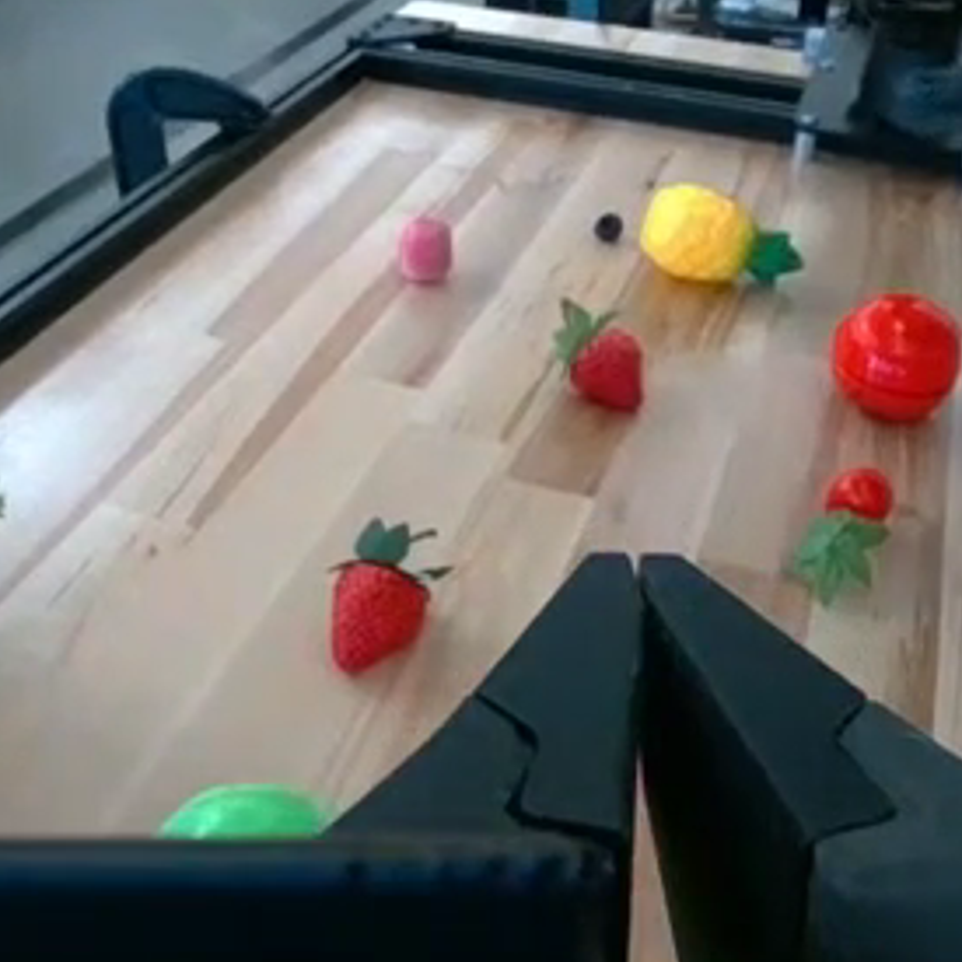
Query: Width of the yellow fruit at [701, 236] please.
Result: roughly 4 cm
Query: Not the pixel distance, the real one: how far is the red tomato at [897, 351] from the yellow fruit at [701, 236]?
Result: roughly 13 cm
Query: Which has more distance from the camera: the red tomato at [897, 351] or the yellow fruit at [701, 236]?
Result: the yellow fruit
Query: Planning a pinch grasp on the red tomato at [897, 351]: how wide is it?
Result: roughly 5 cm
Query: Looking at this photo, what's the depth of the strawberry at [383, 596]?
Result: roughly 37 cm
